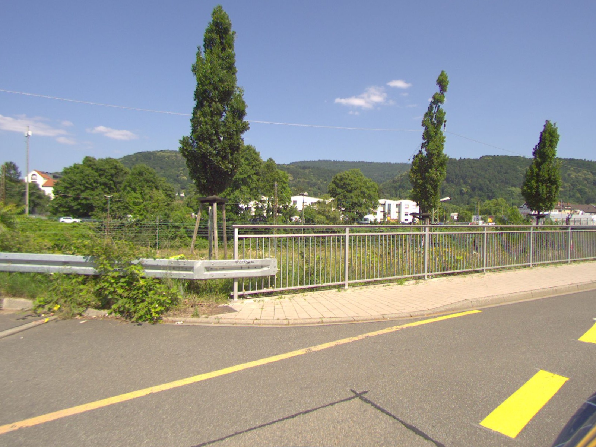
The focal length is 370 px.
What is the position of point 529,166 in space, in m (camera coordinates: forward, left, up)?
(15.82, -9.92, 2.36)

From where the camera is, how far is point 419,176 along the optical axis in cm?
1193

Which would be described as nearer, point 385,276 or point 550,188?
point 385,276

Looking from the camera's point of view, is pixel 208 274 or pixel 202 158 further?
pixel 202 158

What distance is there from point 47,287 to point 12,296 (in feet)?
1.63

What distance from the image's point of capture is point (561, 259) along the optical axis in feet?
41.0

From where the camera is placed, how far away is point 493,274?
9.75m

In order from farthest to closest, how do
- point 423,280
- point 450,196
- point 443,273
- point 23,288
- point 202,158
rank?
point 450,196 > point 443,273 > point 423,280 > point 202,158 > point 23,288

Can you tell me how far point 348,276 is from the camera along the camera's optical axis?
8.37 m

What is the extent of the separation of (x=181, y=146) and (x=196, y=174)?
0.74m

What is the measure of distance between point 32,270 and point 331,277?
5.49m

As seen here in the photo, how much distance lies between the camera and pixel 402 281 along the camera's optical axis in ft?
27.6

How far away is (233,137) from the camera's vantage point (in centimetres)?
818

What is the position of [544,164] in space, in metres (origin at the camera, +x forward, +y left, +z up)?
(15.13, -10.13, 2.34)

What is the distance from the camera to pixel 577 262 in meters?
12.8

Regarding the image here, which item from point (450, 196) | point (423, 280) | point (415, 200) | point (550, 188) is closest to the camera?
point (423, 280)

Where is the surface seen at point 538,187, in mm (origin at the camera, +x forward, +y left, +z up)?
(15297, -9971, 1444)

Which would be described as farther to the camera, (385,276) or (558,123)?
(558,123)

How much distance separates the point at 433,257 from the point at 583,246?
7.07m

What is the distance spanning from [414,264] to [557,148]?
9.74 metres

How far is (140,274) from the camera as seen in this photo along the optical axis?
227 inches

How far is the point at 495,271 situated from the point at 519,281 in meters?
1.72

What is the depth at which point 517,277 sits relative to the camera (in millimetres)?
9218
